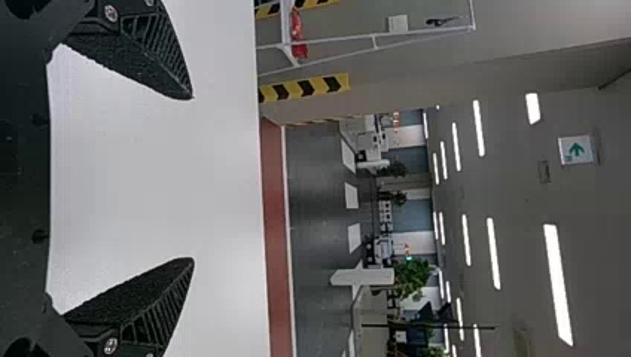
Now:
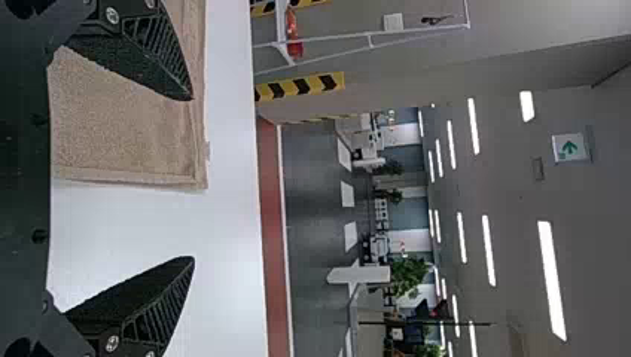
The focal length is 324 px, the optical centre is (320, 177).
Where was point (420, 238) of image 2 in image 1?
[424, 241]
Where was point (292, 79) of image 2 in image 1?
[296, 81]
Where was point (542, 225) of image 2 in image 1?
[548, 228]
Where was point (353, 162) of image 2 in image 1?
[357, 164]
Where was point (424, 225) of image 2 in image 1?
[429, 227]
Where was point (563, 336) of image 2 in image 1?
[569, 340]
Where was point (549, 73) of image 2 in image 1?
[556, 75]
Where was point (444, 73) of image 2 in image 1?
[448, 75]
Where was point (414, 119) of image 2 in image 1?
[419, 121]
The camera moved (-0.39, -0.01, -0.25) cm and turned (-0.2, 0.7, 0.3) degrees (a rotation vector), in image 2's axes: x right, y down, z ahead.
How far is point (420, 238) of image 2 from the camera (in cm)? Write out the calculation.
Match in image 1: (424, 241)
Lens distortion: small
With the camera's turn undone = (424, 241) rotated by (0.2, -0.7, -0.3) degrees = (420, 239)
Parallax in y = 239 − 238 = 1 px, too small to triangulate
Depth ≈ 953.1 cm
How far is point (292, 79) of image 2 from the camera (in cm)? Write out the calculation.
Match in image 1: (296, 81)
Lens distortion: small
With the camera's turn undone = (296, 81) rotated by (0.2, -0.7, -0.3) degrees = (291, 80)
Parallax in x = 291 − 292 = -1 px, too small to triangulate
Depth ≈ 228.8 cm
